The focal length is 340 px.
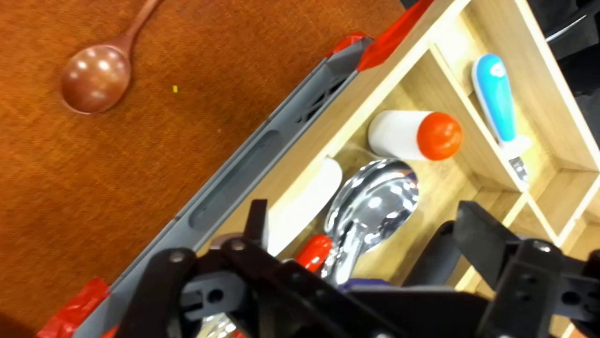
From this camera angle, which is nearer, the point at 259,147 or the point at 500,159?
the point at 500,159

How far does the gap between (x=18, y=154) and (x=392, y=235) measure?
29.6cm

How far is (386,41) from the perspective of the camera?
24.4 centimetres

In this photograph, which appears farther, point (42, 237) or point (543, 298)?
point (42, 237)

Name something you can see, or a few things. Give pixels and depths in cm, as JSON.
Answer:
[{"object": "divider", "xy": [476, 141], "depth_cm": 25.6}, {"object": "tray", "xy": [335, 122], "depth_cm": 21.0}, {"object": "blue handle", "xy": [496, 96], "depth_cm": 26.1}, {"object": "bottle", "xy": [395, 134], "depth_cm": 22.3}, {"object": "utensils", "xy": [378, 207], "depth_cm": 23.0}, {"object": "wooden spoon", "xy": [99, 75], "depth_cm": 27.3}]

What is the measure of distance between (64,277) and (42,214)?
58 millimetres

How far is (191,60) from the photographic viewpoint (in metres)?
0.304

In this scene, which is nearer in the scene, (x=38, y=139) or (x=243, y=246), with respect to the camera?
(x=243, y=246)

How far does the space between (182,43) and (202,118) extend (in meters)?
0.066

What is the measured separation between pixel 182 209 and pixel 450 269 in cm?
23.2

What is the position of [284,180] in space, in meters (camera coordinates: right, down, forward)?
(-0.009, 0.006, 0.202)

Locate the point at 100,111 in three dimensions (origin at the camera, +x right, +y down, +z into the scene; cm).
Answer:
(-16.1, -4.8, 27.8)

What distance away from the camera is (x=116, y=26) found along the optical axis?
0.279 m

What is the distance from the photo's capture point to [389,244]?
26.4 cm

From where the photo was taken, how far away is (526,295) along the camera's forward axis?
0.280 ft

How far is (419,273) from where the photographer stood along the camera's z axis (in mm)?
252

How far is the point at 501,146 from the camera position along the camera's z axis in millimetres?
283

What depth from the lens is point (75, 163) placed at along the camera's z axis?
0.925ft
